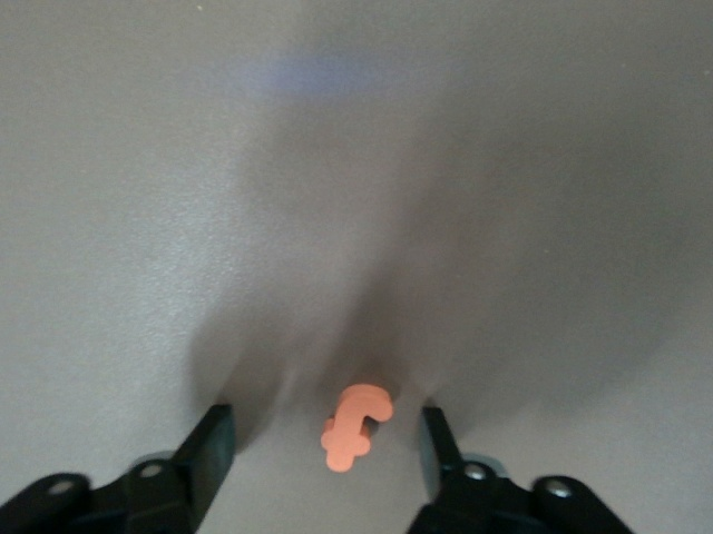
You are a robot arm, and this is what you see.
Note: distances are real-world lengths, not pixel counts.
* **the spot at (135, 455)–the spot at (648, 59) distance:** 0.22 m
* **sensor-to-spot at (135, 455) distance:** 0.16 m
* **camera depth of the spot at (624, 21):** 0.13 m
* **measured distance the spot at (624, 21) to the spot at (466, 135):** 0.06 m
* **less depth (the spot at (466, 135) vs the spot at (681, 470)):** the spot at (466, 135)
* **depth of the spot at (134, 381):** 0.15 m
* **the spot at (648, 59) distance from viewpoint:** 0.13 m
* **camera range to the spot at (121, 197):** 0.14 m
